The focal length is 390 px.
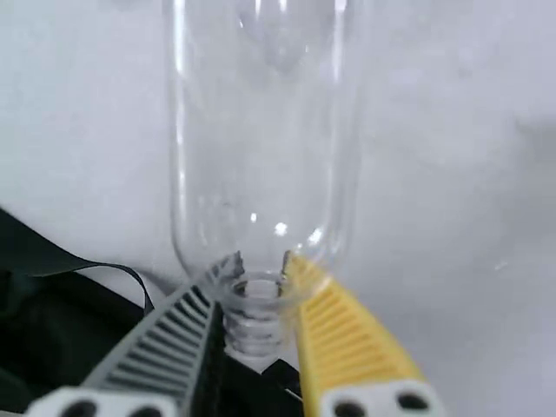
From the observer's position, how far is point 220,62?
8.05 inches

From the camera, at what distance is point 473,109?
183 mm

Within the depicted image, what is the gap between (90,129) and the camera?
258 millimetres

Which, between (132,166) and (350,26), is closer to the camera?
(350,26)

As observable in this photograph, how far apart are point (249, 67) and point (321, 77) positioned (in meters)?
0.037

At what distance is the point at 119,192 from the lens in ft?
0.902

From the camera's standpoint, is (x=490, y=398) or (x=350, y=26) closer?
(x=350, y=26)

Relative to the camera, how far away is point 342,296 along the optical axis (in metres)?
0.096

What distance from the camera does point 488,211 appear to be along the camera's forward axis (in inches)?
7.96

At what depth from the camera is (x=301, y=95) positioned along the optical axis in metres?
0.201

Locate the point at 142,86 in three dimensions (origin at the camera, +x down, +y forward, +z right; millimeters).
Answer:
(-73, 231, -80)

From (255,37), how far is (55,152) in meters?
0.174

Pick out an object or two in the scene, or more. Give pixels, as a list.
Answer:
- clear bottle (261, 130)

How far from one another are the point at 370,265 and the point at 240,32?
150 millimetres

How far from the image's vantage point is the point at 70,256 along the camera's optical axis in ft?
0.954

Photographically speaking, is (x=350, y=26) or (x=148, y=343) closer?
(x=148, y=343)

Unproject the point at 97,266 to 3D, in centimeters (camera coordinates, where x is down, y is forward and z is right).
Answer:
(4.1, 29.1, -13.3)

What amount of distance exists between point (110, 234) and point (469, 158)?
24.7cm
